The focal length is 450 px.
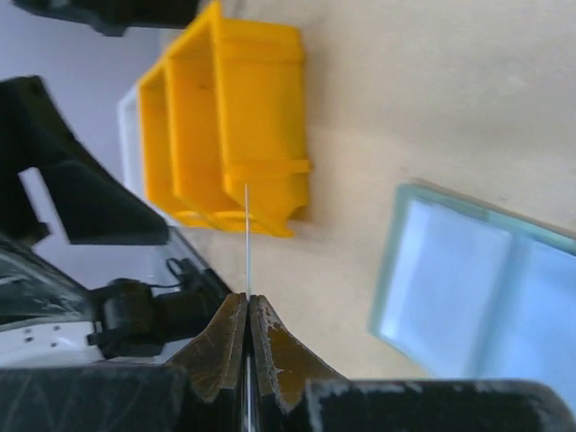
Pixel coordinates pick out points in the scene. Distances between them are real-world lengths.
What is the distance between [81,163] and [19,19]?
0.52m

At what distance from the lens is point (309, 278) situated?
0.39 meters

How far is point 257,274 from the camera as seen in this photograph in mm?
475

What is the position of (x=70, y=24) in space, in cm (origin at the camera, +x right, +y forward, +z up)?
(-32.2, 64.2, 28.3)

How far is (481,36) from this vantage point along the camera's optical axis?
0.772 ft

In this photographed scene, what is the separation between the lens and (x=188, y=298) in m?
0.56

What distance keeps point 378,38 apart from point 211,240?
0.36 m

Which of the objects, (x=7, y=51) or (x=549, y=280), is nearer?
(x=549, y=280)

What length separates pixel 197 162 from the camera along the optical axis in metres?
0.43

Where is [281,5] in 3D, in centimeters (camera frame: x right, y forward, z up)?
(-0.6, 39.0, 18.1)

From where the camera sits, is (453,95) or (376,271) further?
(376,271)

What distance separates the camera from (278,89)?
0.36m

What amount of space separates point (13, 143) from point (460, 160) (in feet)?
0.81

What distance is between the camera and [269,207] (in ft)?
1.16

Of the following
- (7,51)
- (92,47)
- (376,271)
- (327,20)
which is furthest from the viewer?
(92,47)

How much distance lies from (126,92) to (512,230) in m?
0.65

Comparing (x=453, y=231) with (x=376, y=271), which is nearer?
(x=453, y=231)

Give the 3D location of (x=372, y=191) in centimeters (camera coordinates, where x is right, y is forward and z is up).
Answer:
(5.7, 31.2, 1.7)

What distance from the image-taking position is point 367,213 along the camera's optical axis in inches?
12.52

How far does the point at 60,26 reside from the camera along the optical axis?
637 mm

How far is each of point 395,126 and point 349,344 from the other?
0.17 m

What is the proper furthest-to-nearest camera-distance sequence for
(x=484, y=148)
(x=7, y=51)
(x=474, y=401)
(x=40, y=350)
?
(x=7, y=51) > (x=40, y=350) > (x=484, y=148) > (x=474, y=401)

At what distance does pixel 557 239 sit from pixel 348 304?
0.17m
